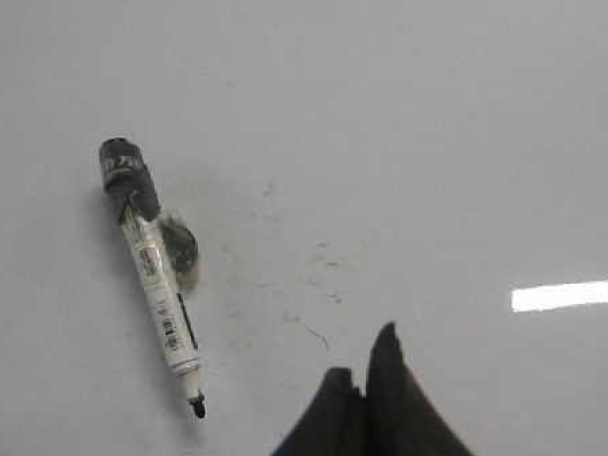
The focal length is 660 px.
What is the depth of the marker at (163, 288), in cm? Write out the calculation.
Physical span ~ 13.1 cm
Edges: (111, 138), (203, 399)
Span in pixels = sqrt((203 - 111)**2 + (399 - 138)**2) = 277 px
Distance = focal length * physical span / span in pixels = 660 * 13.1 / 277 = 31.2 cm
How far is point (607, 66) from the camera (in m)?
0.346
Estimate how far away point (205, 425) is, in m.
0.324
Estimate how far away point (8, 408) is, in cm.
32.5
